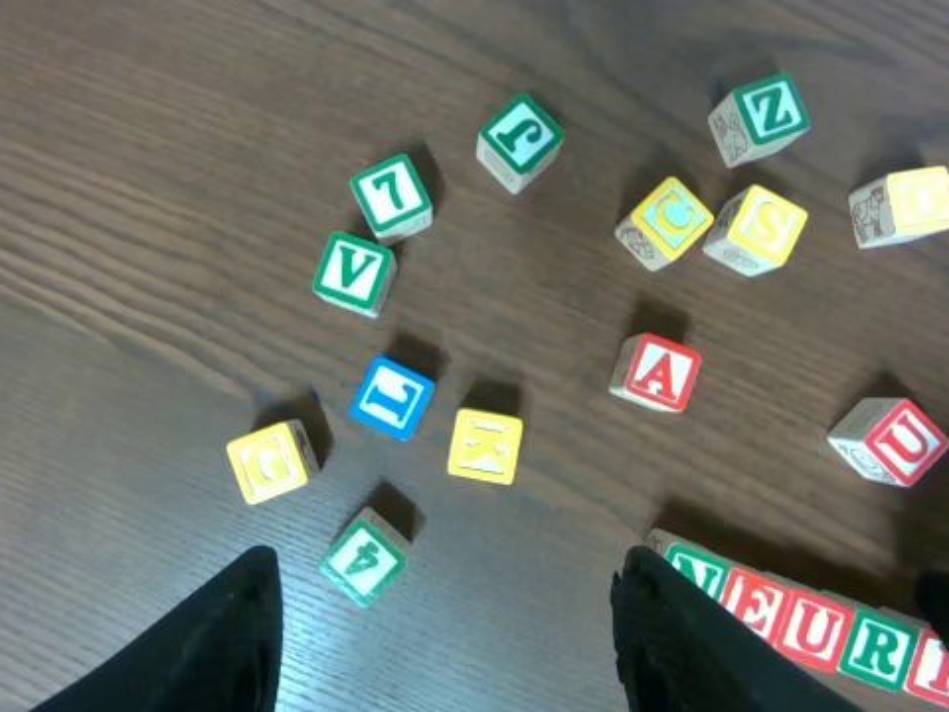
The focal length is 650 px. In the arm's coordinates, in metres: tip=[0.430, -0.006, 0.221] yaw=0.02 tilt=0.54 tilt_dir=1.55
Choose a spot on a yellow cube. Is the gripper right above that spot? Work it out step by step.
Yellow cube: at (481, 457)
Where the gripper would land: (429, 461)
Gap right in the image ≈ 0.024 m
Gap up in the image ≈ 0.005 m
Image right, in the arm's axes = (cos(yaw), sin(yaw)) = (cos(0.02), sin(0.02)) = (1.000, 0.020)
Image up, in the arm's axes = (-sin(yaw), cos(yaw)) = (-0.020, 1.000)
Move = gap right × image right + gap up × image up = 0.024 × (1.000, 0.020) + 0.005 × (-0.020, 1.000) = (0.024, 0.005) m
Goal = tip + move = (0.430, -0.006) + (0.024, 0.005) = (0.454, -0.001) m
Distance to move = √(0.024² + 0.005²) = 0.025 m
Lined up (within 0.02 m)? 0.025 ≥ 0.02, so no
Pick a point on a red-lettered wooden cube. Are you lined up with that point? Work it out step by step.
Red-lettered wooden cube: at (657, 366)
Where the gripper would land: (429, 461)
Gap right in the image ≈ 0.105 m
Gap up in the image ≈ 0.046 m
Image right, in the arm's axes = (cos(yaw), sin(yaw)) = (cos(0.02), sin(0.02)) = (1.000, 0.020)
Image up, in the arm's axes = (-sin(yaw), cos(yaw)) = (-0.020, 1.000)
Move = gap right × image right + gap up × image up = 0.105 × (1.000, 0.020) + 0.046 × (-0.020, 1.000) = (0.104, 0.048) m
Goal = tip + move = (0.430, -0.006) + (0.104, 0.048) = (0.534, 0.042) m
Distance to move = √(0.104² + 0.048²) = 0.115 m
Lined up (within 0.02 m)? 0.115 ≥ 0.02, so no
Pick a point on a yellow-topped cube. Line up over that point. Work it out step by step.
Yellow-topped cube: at (752, 238)
Where the gripper would land: (429, 461)
Gap right in the image ≈ 0.149 m
Gap up in the image ≈ 0.106 m
Image right, in the arm's axes = (cos(yaw), sin(yaw)) = (cos(0.02), sin(0.02)) = (1.000, 0.020)
Image up, in the arm's axes = (-sin(yaw), cos(yaw)) = (-0.020, 1.000)
Move = gap right × image right + gap up × image up = 0.149 × (1.000, 0.020) + 0.106 × (-0.020, 1.000) = (0.147, 0.109) m
Goal = tip + move = (0.430, -0.006) + (0.147, 0.109) = (0.577, 0.103) m
Distance to move = √(0.147² + 0.109²) = 0.183 m
Lined up already (within 0.02 m)? 0.183 ≥ 0.02, so no
